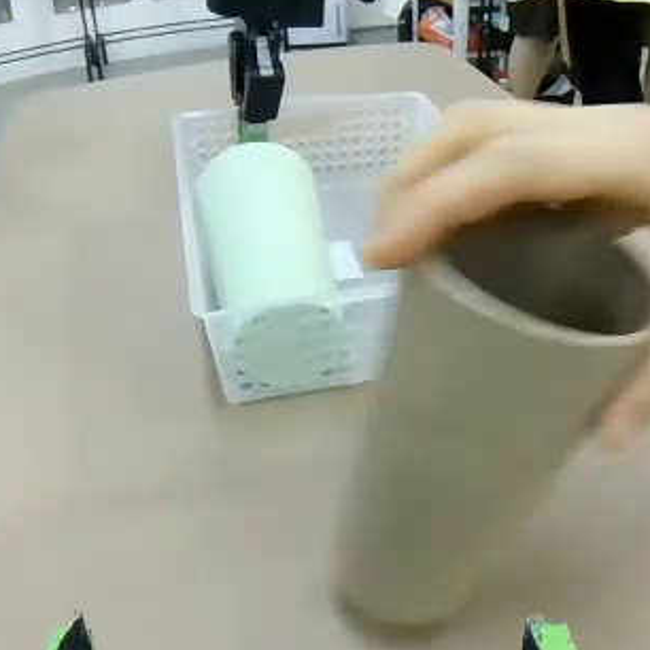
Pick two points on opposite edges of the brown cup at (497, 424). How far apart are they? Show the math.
Physical span ≈ 6.6 cm
Endpoints: (386, 346), (558, 468)
Apparent span = √((558 − 386)² + (468 − 346)²) = 211 px
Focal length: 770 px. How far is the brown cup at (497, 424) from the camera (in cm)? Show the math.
Distance from the camera = focal length × physical span / apparent span = 770 × 6.6 / 211 = 24.1 cm
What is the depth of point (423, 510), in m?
0.26
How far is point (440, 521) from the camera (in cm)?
25.6
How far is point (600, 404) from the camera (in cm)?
21.3
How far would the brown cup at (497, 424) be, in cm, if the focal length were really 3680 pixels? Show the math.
Distance from the camera = focal length × physical span / apparent span = 3680 × 6.6 / 211 = 115.1 cm
